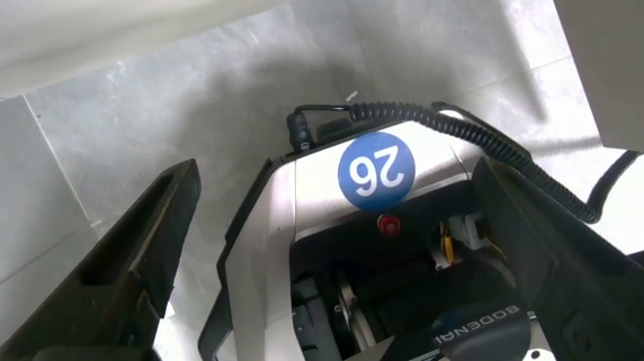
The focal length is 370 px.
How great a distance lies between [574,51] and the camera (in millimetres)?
602

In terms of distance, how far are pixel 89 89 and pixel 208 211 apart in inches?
10.74

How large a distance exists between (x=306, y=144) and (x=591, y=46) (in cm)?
47.8

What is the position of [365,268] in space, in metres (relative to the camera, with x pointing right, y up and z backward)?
(0.056, -0.113, -0.472)

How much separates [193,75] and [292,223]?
1.044ft

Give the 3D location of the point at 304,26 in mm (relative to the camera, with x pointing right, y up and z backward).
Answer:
(-29, 252, -606)

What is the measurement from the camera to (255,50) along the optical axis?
602mm

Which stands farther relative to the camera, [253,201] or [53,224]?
[53,224]

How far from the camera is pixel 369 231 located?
459 mm

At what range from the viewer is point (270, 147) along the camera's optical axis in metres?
0.65

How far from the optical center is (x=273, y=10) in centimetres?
59.1

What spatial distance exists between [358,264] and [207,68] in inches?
15.45

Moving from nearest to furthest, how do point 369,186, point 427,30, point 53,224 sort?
point 369,186, point 53,224, point 427,30

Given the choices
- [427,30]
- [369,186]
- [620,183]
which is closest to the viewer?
[369,186]

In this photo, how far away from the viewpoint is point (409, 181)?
45.0 cm

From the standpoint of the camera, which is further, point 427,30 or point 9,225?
point 427,30

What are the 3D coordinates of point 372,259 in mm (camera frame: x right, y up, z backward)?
(64, -101, -470)

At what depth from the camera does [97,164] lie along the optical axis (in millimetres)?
600

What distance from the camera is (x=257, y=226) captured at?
17.43 inches

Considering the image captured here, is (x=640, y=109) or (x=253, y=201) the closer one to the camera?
(x=253, y=201)

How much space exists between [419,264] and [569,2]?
0.46 meters

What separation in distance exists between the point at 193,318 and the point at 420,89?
61.7cm

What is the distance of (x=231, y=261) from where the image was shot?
1.503ft
